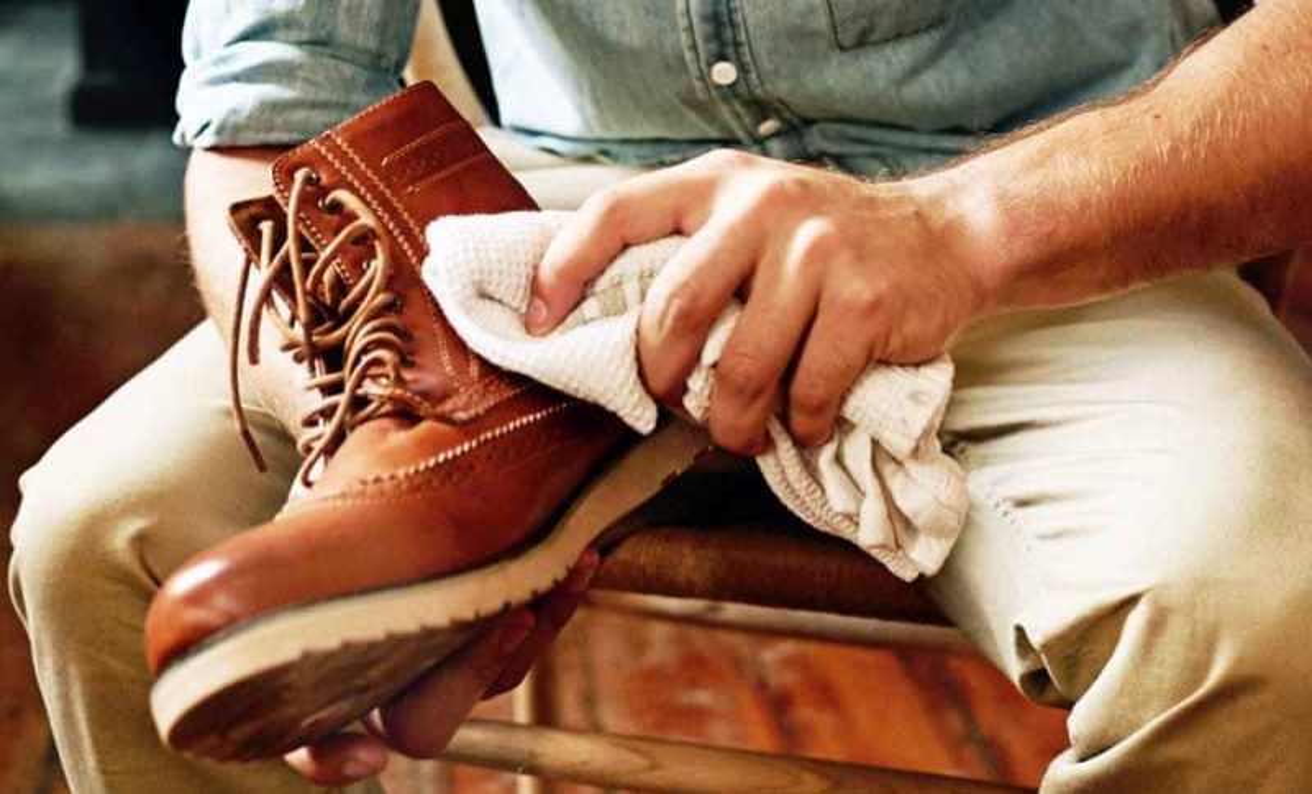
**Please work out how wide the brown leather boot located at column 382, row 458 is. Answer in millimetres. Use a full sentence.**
The breadth of the brown leather boot located at column 382, row 458 is about 124 millimetres.

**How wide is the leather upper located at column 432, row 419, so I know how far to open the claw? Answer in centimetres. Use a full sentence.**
The width across the leather upper located at column 432, row 419 works out to 10 centimetres.

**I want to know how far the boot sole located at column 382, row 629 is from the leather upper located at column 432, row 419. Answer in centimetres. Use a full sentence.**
Taking depth into account, the boot sole located at column 382, row 629 and the leather upper located at column 432, row 419 are 9 centimetres apart.

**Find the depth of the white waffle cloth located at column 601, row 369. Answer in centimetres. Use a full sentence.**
Relative to the camera, the white waffle cloth located at column 601, row 369 sits at a depth of 81 centimetres.

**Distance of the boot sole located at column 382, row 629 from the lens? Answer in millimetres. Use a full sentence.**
The boot sole located at column 382, row 629 appears at a camera distance of 745 millimetres.

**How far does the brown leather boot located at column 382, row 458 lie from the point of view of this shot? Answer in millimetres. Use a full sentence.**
The z-distance from the camera to the brown leather boot located at column 382, row 458 is 790 millimetres.

